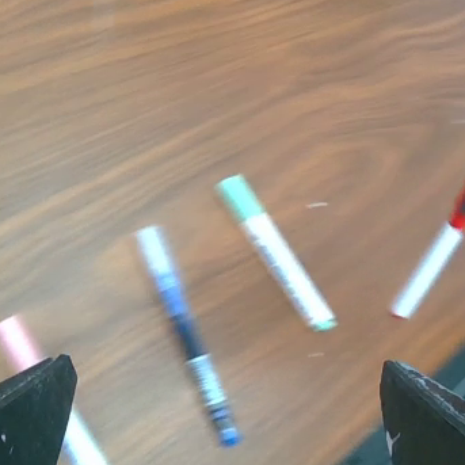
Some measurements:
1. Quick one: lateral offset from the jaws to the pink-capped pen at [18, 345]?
left: 11.4 cm
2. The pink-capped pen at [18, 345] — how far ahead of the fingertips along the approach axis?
roughly 7.9 cm
